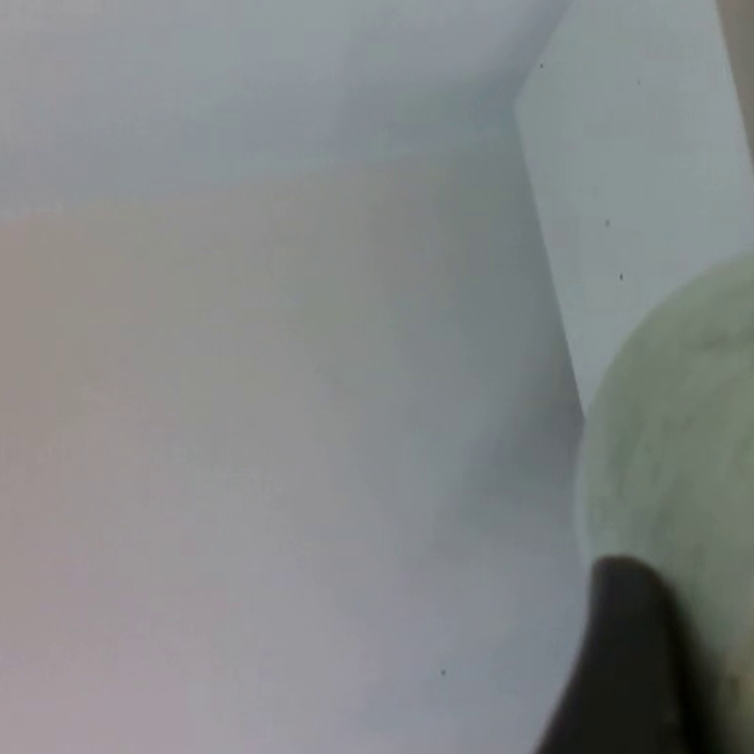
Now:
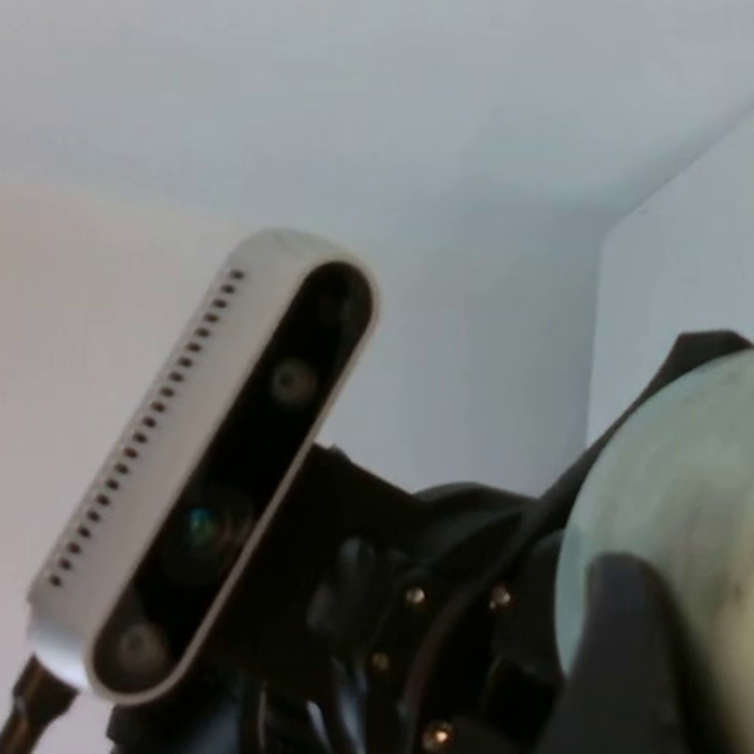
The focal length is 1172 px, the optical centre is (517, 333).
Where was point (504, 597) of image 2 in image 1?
moved
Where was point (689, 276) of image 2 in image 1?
[601, 118]
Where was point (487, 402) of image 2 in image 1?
[452, 301]
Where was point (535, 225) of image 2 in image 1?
[443, 113]
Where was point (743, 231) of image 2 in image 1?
[636, 57]
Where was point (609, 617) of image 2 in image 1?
on the gripper
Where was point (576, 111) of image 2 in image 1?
out of view
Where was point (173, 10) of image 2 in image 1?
out of view
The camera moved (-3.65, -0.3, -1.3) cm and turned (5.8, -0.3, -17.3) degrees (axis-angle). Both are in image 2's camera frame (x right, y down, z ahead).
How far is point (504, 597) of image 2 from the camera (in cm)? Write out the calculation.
Match in image 1: it moved, so can't triangulate
Estimated depth: about 18.6 cm
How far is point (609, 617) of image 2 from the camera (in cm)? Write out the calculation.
Match in image 1: it moves with the camera, so can't triangulate
Estimated depth: about 10.0 cm
